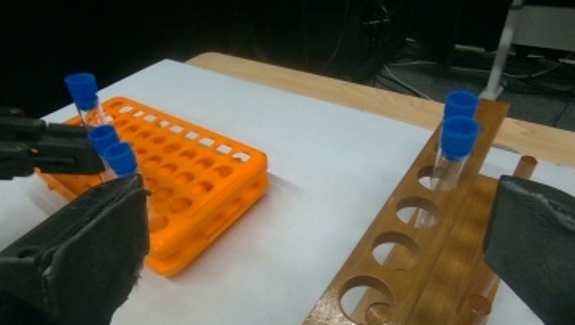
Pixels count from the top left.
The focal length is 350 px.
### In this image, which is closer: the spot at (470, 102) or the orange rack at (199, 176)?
the spot at (470, 102)

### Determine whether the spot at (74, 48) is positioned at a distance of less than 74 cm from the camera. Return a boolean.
false

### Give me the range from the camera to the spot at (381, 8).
approx. 181.8 cm

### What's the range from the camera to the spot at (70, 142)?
approx. 22.3 cm

